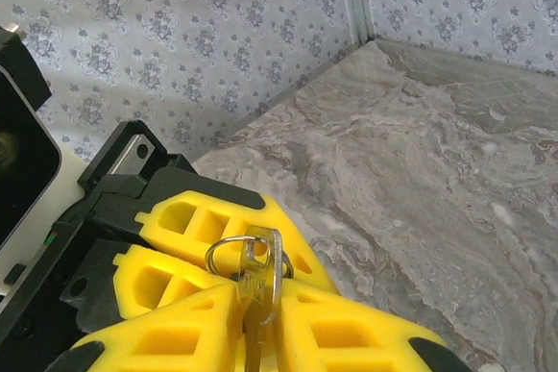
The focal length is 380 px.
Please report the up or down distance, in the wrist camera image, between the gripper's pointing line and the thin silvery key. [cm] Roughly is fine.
up 1
